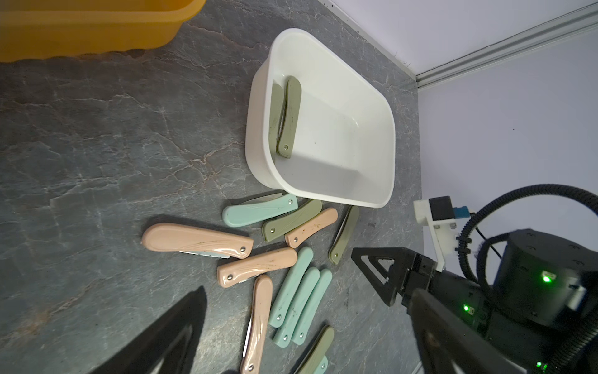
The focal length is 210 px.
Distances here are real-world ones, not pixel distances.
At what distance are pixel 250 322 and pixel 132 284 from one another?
12.2 centimetres

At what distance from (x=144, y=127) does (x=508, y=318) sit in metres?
0.346

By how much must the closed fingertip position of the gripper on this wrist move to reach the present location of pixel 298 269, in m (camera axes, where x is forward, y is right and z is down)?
(0.176, -0.004, 0.053)

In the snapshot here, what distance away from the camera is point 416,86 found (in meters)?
0.594

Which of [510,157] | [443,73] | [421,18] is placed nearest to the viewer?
[421,18]

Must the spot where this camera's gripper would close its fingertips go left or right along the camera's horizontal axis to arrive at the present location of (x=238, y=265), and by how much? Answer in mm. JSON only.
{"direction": "left", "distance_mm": 66}

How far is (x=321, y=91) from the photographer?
0.312 metres

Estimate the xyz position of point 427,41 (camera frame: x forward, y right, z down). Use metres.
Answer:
(0.499, 0.300, -0.318)

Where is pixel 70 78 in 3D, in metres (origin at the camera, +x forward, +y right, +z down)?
(0.153, -0.169, -0.073)

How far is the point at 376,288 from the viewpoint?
239mm

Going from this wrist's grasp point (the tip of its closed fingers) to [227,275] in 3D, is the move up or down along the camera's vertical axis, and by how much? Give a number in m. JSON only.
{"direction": "down", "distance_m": 0.036}

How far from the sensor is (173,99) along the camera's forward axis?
0.643 ft

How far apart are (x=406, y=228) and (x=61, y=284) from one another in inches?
22.21

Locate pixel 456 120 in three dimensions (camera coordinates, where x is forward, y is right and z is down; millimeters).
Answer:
(580, 428, -166)

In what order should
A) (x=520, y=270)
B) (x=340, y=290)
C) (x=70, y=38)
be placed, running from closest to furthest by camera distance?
(x=70, y=38) < (x=520, y=270) < (x=340, y=290)

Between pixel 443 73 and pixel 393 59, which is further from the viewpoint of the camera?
pixel 443 73

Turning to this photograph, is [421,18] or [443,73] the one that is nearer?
[421,18]

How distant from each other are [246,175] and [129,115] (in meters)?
0.114

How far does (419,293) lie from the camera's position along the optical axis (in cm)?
9.0

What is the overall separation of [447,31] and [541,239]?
50.0 centimetres

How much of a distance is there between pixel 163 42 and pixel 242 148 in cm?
10.9

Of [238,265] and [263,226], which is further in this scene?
[263,226]

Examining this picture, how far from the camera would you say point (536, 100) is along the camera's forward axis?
18.84 inches

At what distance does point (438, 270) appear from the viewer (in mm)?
225

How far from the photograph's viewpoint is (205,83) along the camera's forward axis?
0.709 ft

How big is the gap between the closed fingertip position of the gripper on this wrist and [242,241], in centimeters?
14.4

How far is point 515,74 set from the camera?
503 mm
